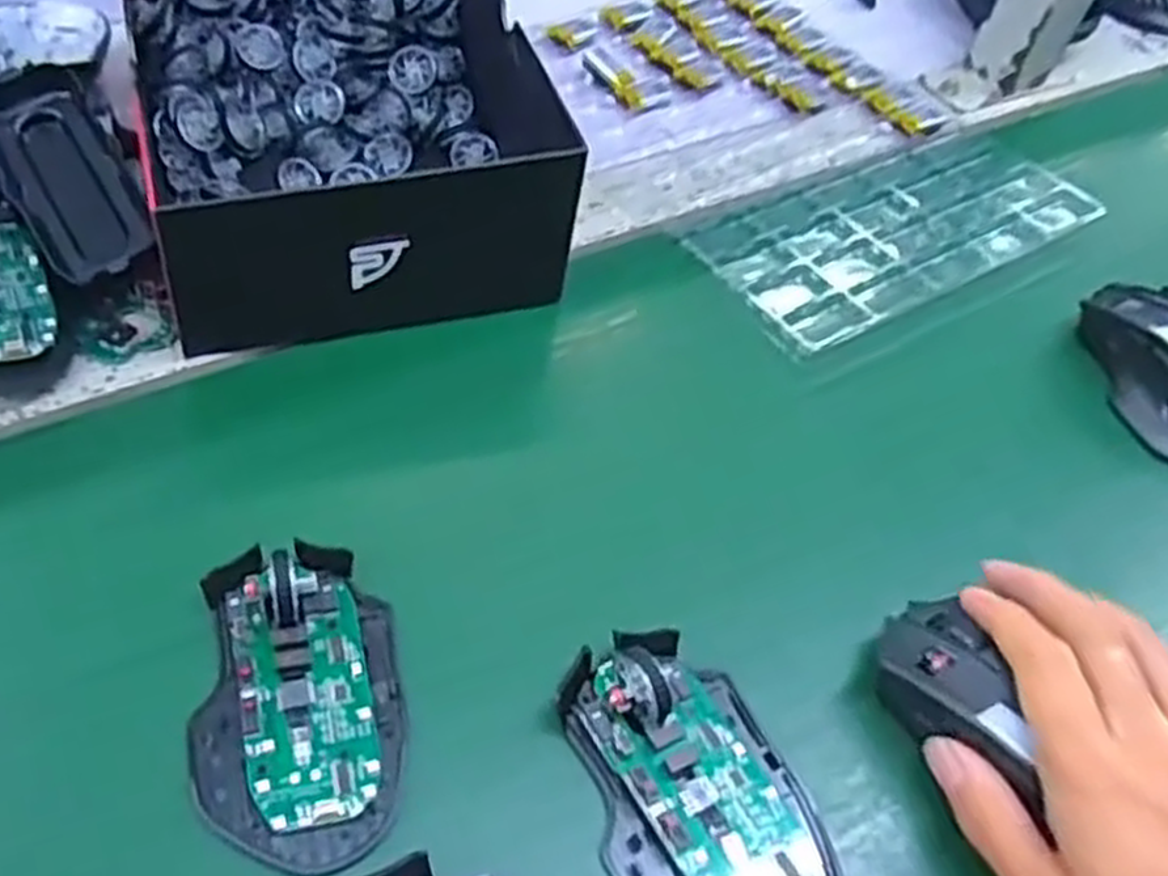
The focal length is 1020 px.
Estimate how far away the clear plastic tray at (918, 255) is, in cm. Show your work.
Opposite edges: (747, 304), (1076, 184)
True size ≈ 18.6 cm
Size in the image = √((1076 - 747)² + (304 - 184)²) = 350 px
Depth = focal length · true size / size in the image = 1020 · 18.6 / 350 = 54.2 cm
